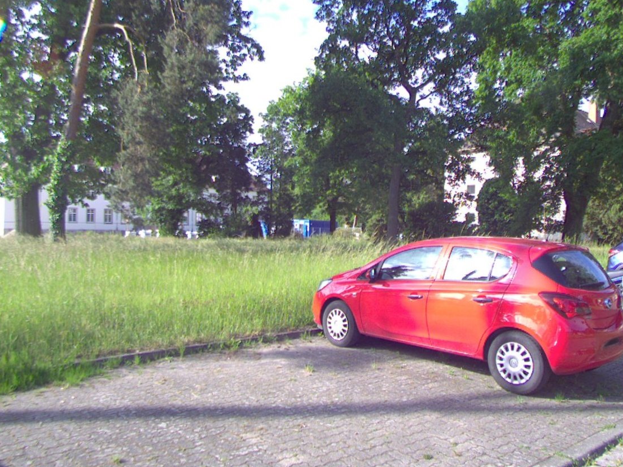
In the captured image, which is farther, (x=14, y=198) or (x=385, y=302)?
(x=14, y=198)

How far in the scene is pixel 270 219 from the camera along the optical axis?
169ft

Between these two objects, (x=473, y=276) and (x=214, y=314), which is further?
(x=214, y=314)

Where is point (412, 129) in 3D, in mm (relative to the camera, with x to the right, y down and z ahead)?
(5996, -5961, 33365)

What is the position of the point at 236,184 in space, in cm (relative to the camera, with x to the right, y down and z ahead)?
(-711, -448, 5262)

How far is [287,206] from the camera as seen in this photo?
52.3m

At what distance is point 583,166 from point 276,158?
34518mm

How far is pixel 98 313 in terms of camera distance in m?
6.98

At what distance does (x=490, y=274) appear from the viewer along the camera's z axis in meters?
6.83

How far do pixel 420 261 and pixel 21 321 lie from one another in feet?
17.1

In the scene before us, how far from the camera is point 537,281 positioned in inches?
217

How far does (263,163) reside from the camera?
53051 mm

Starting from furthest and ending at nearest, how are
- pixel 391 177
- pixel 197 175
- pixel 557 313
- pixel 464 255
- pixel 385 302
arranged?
pixel 197 175 → pixel 391 177 → pixel 385 302 → pixel 464 255 → pixel 557 313

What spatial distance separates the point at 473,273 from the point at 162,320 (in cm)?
391

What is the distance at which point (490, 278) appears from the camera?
5.80 m

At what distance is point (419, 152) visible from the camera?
31.5m

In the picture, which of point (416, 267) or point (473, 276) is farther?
point (416, 267)

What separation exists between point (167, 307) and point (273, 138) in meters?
45.7

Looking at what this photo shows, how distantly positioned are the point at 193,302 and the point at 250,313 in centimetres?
92

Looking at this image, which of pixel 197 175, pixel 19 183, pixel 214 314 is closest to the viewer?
pixel 214 314

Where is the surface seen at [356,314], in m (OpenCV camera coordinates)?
(0.57, 1.00, 7.12)

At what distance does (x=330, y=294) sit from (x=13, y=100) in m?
22.1

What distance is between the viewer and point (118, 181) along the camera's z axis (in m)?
22.0
